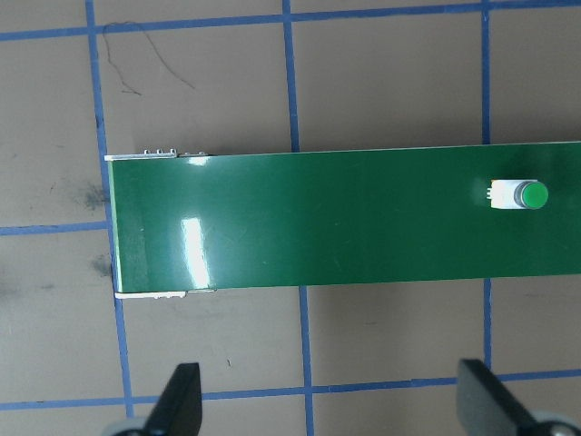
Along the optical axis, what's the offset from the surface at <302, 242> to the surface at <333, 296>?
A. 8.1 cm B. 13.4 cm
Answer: A
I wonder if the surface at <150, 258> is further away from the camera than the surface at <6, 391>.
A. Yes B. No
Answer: B
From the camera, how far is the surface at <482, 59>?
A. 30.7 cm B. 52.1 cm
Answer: B
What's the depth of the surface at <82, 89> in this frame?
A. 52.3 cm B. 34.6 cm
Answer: A
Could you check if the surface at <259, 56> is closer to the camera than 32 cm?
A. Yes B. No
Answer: B
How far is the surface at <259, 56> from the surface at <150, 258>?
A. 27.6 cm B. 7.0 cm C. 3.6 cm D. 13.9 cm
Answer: A
